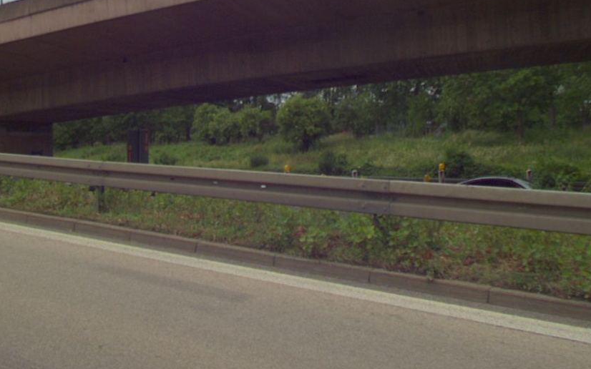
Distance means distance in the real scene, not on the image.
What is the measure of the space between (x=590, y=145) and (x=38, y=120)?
3678cm

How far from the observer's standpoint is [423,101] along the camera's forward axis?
61.9 metres

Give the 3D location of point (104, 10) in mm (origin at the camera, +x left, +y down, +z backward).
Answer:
(5250, -4621, -18836)

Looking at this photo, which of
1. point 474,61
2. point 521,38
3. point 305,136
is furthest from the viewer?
point 305,136

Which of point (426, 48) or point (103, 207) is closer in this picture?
point (103, 207)

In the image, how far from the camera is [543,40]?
19022mm

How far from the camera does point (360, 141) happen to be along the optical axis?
6731 centimetres

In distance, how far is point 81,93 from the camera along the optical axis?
81.2 ft

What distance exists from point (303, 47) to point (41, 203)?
1257 cm

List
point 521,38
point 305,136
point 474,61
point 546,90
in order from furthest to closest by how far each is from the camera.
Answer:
point 305,136 > point 546,90 > point 474,61 > point 521,38

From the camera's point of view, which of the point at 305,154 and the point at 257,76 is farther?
the point at 305,154

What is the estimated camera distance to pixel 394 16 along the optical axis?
19992mm

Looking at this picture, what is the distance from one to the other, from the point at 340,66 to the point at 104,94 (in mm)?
8765

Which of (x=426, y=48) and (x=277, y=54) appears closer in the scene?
(x=426, y=48)

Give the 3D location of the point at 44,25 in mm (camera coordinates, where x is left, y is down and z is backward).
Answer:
(7350, -4491, -19908)

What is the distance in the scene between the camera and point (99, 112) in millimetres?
26763

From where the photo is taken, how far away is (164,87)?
23.0 metres

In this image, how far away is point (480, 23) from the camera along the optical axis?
19.3 meters

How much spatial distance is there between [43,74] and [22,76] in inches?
38.0

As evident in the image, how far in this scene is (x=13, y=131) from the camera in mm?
29372

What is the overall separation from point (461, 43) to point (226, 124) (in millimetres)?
57738

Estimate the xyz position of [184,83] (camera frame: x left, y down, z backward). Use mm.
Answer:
(3575, -3161, -22700)

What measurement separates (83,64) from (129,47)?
297cm
